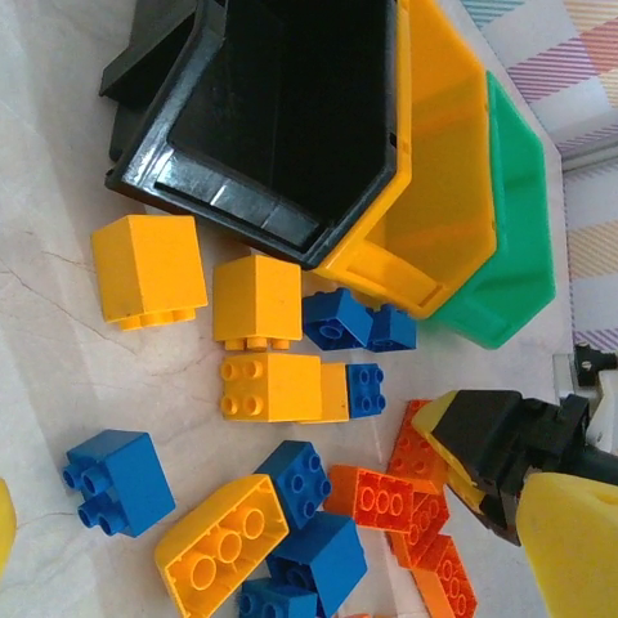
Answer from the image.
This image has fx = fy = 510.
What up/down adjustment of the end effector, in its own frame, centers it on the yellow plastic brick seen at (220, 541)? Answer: Down 4.2 in
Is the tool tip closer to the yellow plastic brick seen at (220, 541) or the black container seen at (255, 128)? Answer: The yellow plastic brick
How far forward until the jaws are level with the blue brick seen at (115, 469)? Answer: About 2.5 in
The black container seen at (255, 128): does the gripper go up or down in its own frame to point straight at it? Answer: Up
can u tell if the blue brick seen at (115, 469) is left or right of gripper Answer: Left
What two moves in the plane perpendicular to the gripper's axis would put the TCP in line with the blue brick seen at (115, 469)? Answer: Left 2.0 in, down 2.1 in
